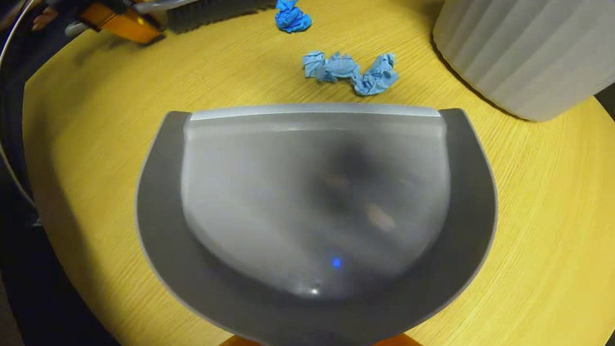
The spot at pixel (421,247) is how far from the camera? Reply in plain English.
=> About 14.2 cm.
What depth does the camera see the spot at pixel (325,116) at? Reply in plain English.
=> It's roughly 16.8 cm from the lens.
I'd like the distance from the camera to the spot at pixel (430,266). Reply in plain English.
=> The camera is 12.8 cm from the spot at pixel (430,266).
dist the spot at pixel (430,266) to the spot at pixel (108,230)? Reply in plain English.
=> ~23.4 cm
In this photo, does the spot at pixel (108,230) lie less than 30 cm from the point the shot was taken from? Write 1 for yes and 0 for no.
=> 1
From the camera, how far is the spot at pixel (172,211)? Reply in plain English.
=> Approximately 14.5 cm.
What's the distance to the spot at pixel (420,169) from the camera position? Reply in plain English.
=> I'd say 16.1 cm.
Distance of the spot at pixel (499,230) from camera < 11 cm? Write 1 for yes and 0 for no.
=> 0
